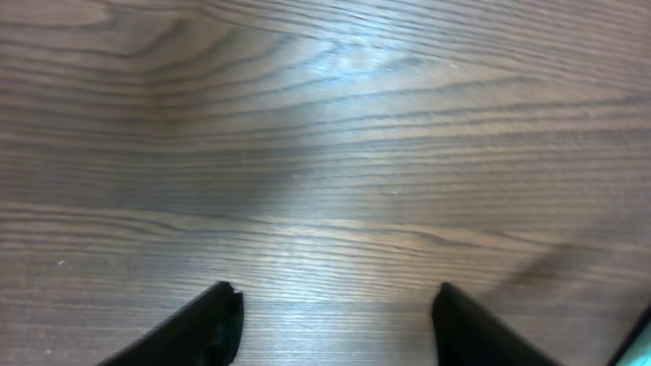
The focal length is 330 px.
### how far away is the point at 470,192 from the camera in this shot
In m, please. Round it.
0.25

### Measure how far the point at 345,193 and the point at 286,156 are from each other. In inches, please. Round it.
2

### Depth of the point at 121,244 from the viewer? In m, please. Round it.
0.23

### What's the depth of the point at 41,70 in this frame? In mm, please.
186

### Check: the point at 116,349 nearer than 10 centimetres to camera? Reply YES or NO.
NO

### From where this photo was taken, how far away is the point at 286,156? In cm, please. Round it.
22

